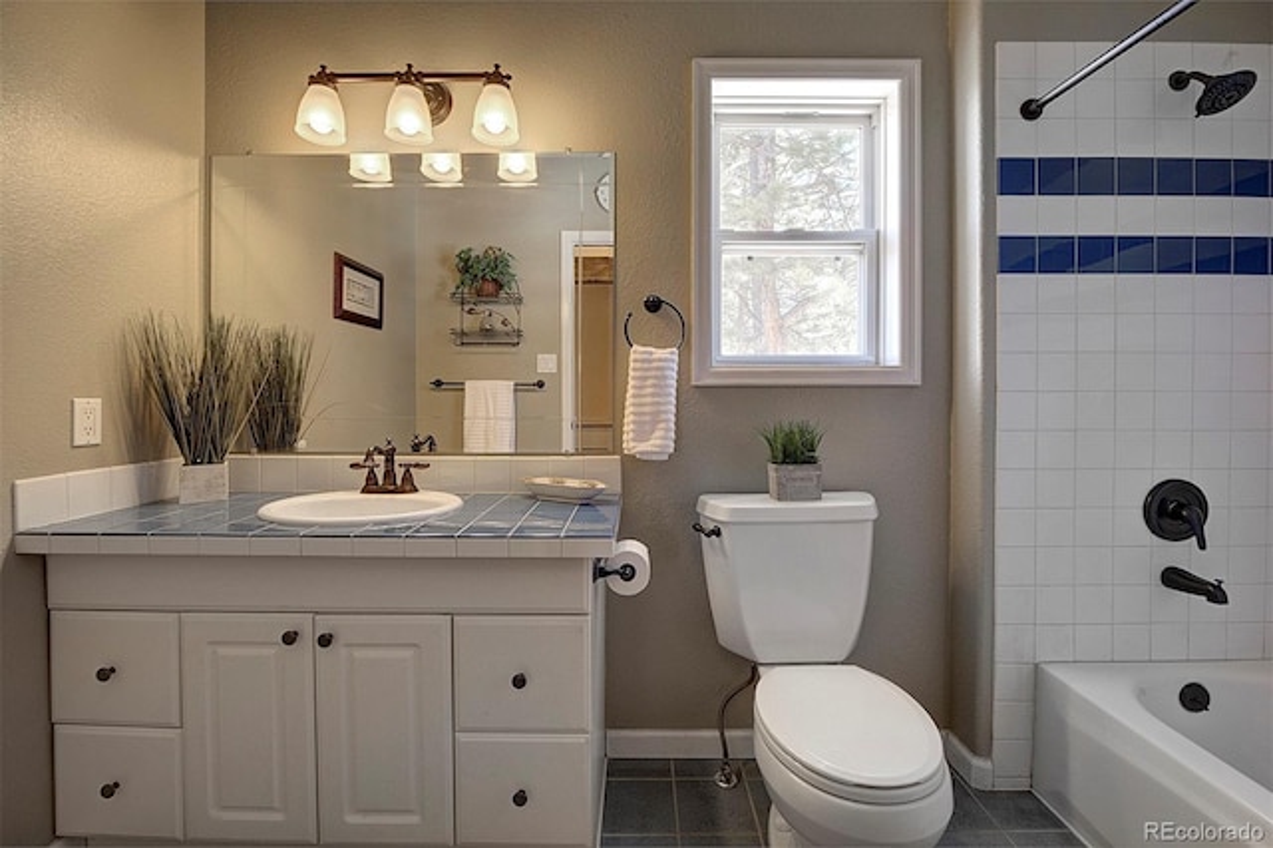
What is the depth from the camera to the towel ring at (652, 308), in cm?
195.5
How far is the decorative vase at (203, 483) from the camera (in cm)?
173.6
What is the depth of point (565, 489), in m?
1.770
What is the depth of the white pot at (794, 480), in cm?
179.9
